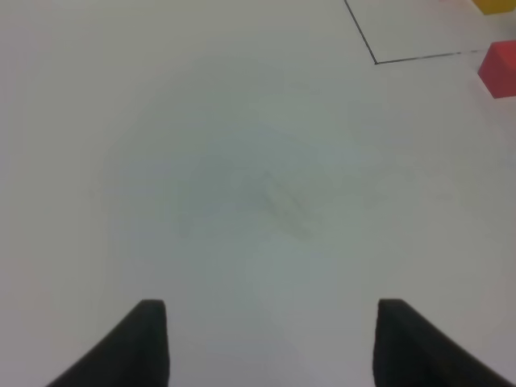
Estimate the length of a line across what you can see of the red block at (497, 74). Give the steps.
Actual span ~ 5.5 cm
Edges: (497, 42), (497, 97)
Span in the image = 97 - 42 = 55 px
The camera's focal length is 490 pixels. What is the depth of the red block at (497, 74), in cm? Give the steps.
Distance from the camera = focal length * actual span / span in the image = 490 * 5.5 / 55 = 49.0 cm
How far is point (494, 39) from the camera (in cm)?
56.8
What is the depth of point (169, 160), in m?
0.437
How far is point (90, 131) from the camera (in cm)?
45.2
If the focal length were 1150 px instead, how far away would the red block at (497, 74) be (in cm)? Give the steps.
Distance from the camera = focal length * actual span / span in the image = 1150 * 5.5 / 55 = 115.0 cm
